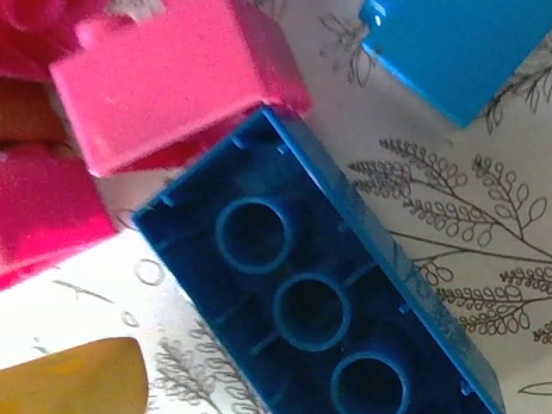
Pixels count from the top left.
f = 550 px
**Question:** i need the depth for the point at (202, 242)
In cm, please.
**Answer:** ~10.6cm

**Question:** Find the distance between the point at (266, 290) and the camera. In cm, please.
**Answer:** ~10.7cm

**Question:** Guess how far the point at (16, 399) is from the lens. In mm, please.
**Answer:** ~78mm

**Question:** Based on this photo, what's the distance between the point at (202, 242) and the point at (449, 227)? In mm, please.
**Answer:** ~47mm

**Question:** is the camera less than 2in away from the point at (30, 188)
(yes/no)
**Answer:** No

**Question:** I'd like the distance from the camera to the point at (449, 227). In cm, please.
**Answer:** ~10.5cm

